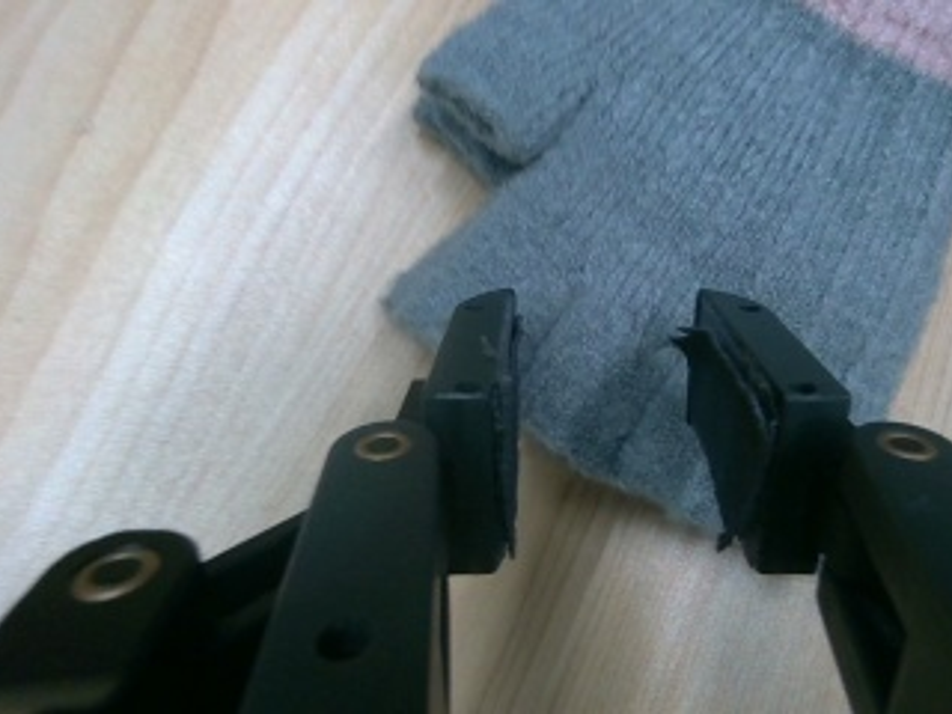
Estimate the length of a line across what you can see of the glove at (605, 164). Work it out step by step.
Physical size ~ 11.8 cm
Edges: (420, 94), (935, 289)
Size in pixels = sqrt((935 - 420)**2 + (289 - 94)**2) = 551 px
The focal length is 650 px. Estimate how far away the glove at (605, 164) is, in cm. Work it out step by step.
Distance = focal length * physical size / size in pixels = 650 * 11.8 / 551 = 13.9 cm
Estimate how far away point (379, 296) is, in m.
0.128
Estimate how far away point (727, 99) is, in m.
0.142
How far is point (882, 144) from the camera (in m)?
0.146
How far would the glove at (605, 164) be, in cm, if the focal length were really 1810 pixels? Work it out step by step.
Distance = focal length * physical size / size in pixels = 1810 * 11.8 / 551 = 38.8 cm
